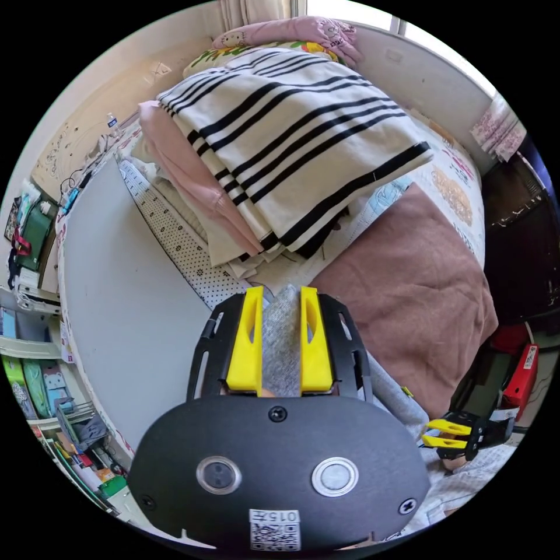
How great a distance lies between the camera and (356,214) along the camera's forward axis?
24.8cm

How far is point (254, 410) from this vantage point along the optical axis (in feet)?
0.15

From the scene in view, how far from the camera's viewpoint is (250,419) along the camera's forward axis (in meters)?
0.04

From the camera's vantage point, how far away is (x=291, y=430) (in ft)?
0.13

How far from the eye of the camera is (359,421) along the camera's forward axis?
4.1cm

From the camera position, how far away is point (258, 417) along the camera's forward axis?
44 mm

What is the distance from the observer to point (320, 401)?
1.91 inches
